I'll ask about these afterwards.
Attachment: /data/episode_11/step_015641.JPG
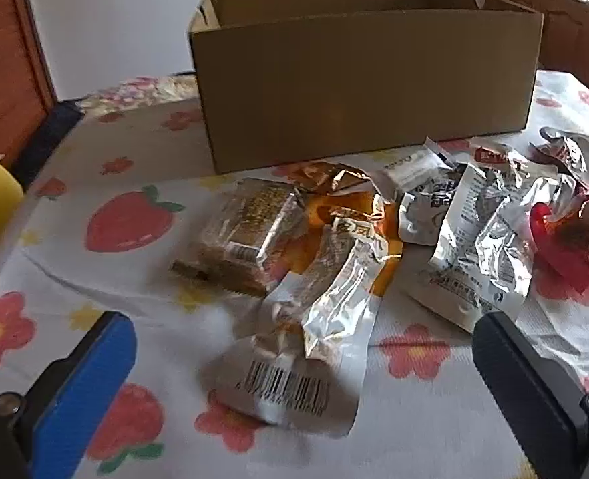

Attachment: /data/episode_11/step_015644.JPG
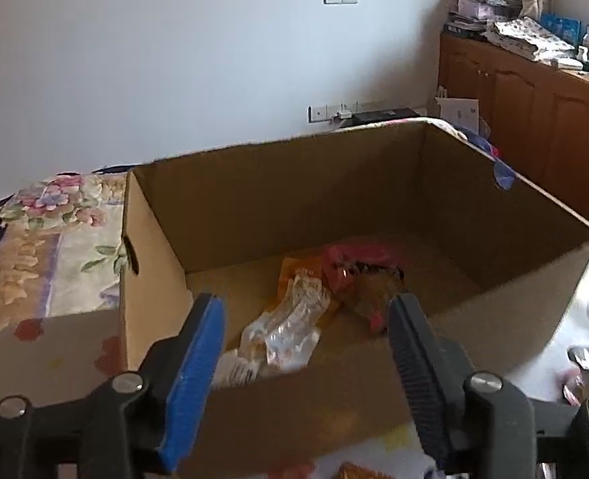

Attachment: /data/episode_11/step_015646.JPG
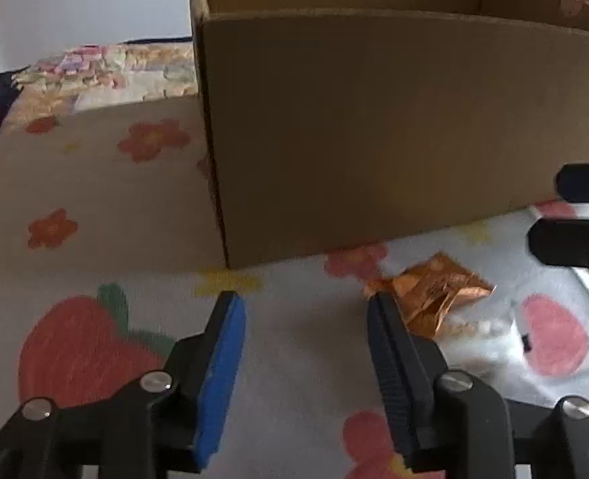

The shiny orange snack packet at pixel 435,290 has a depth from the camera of 0.165 metres.
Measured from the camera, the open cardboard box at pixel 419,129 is 0.158 metres away.
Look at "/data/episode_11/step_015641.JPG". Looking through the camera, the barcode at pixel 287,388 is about 0.180 metres away.
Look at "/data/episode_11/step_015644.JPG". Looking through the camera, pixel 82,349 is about 0.318 metres away.
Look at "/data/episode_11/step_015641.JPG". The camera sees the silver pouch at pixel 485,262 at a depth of 0.211 metres.
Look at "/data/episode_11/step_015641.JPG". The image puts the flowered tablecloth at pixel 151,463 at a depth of 0.159 metres.
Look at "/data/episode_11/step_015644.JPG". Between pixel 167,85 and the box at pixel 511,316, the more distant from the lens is pixel 167,85.
